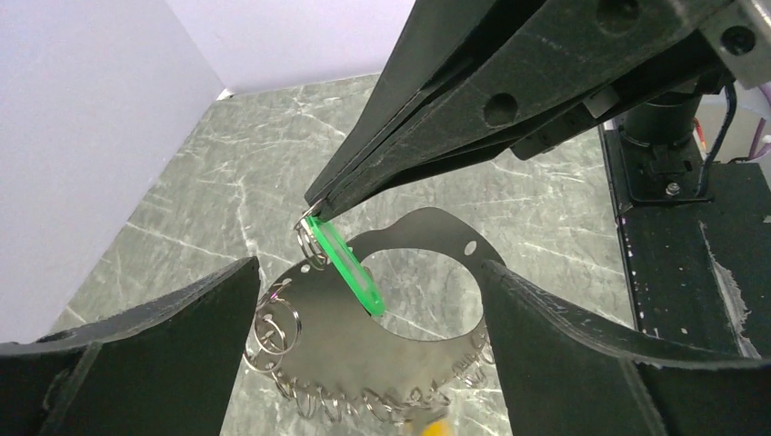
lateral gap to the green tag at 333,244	1.3 cm to the left.
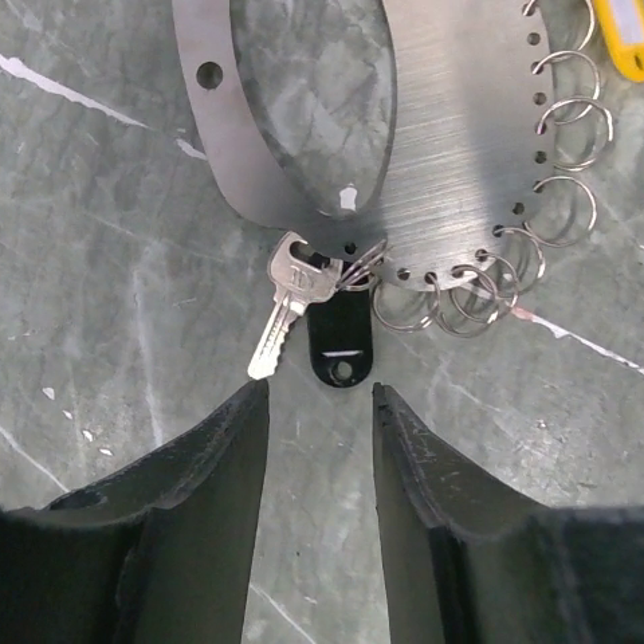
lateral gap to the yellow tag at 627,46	9.4 cm to the right.
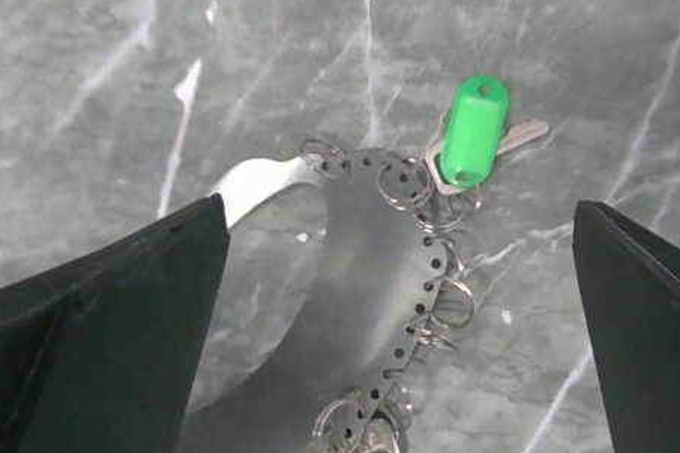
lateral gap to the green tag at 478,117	2.7 cm to the right.
